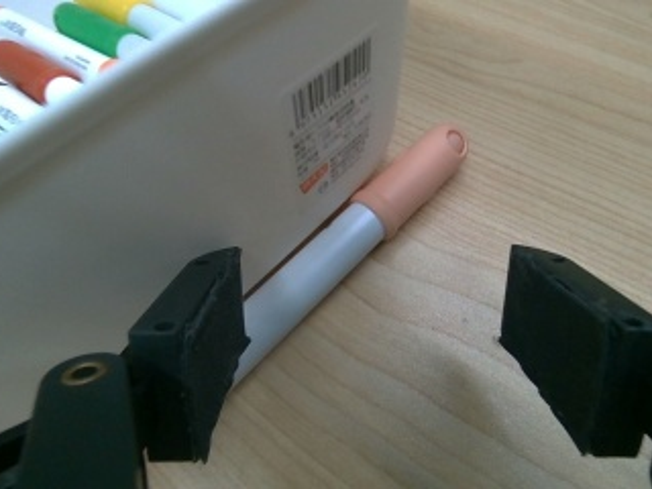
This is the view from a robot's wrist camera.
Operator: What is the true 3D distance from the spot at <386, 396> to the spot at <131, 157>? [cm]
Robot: 8.7 centimeters
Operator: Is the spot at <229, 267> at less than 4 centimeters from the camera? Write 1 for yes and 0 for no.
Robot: 0
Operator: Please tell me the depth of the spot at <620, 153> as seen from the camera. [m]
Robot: 0.152 meters
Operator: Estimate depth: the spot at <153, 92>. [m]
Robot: 0.062 meters
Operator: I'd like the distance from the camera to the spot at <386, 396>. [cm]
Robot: 11.8 centimeters
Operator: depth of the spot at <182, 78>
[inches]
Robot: 2.5 inches
